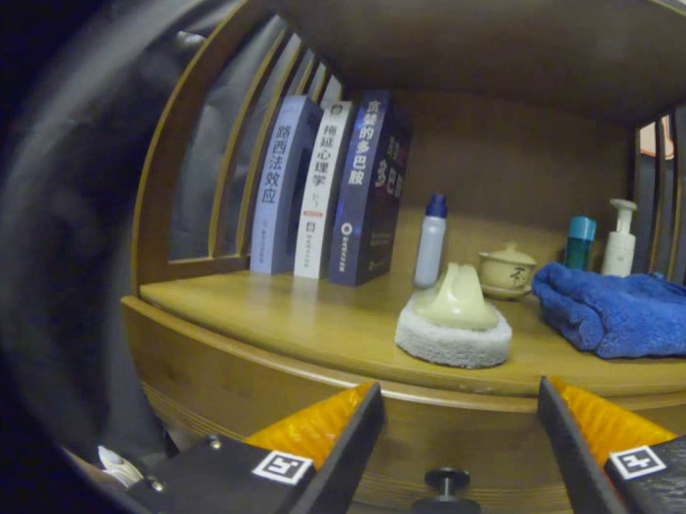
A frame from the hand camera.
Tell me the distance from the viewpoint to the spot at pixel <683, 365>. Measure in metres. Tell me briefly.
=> Maybe 0.122m.
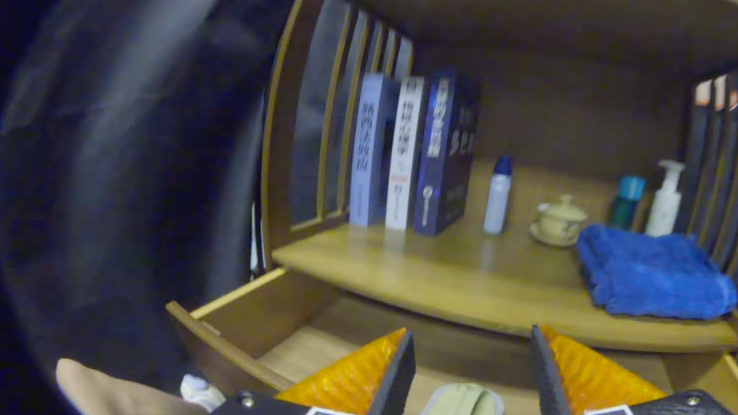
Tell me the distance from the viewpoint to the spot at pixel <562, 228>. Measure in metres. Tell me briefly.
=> Maybe 0.421m.
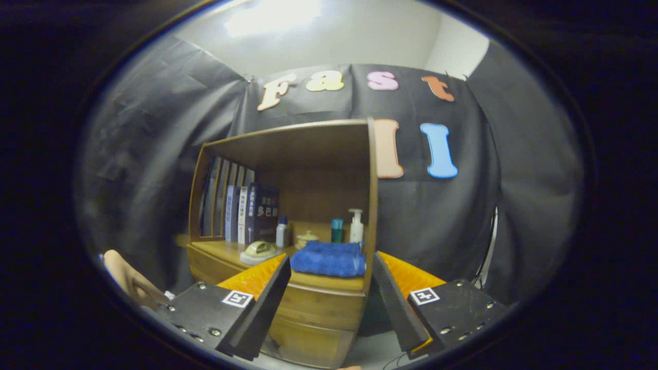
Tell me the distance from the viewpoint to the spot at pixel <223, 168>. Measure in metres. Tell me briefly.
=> Maybe 0.824m.
